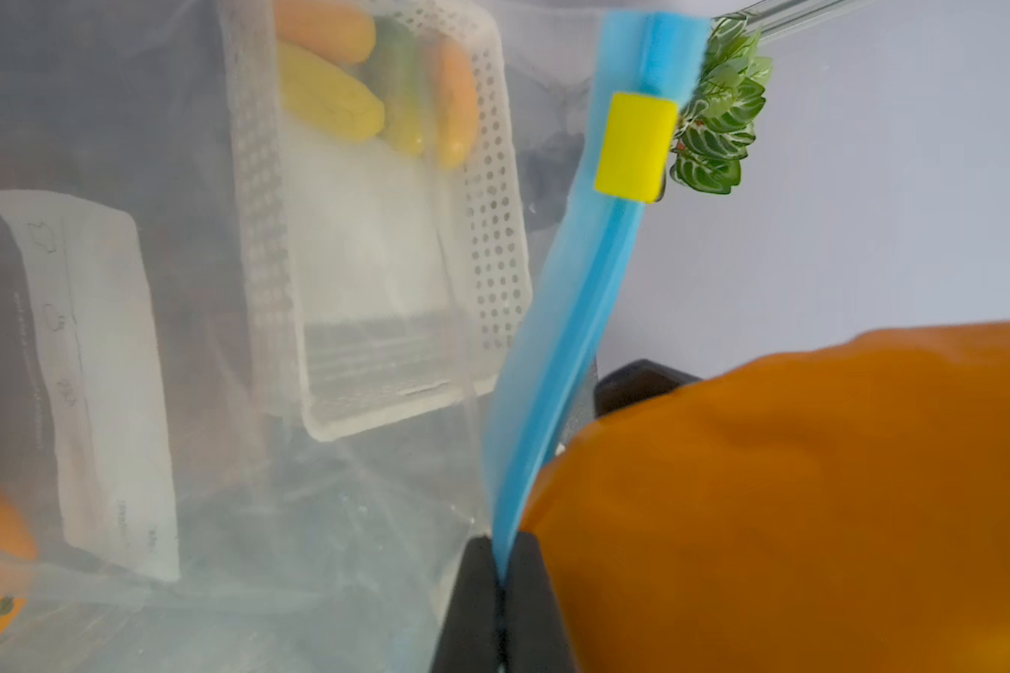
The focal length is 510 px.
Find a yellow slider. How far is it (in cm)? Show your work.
Location: (634, 145)
Endpoints: (604, 140), (668, 154)
Size in the image = √((668 − 604)² + (154 − 140)²) = 66 px
True size ≈ 1.3 cm
Depth = focal length × true size ÷ size in the image = 510 × 1.3 ÷ 66 = 10.0 cm
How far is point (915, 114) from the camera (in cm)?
58.7
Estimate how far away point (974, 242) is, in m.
0.56
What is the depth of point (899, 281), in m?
0.59
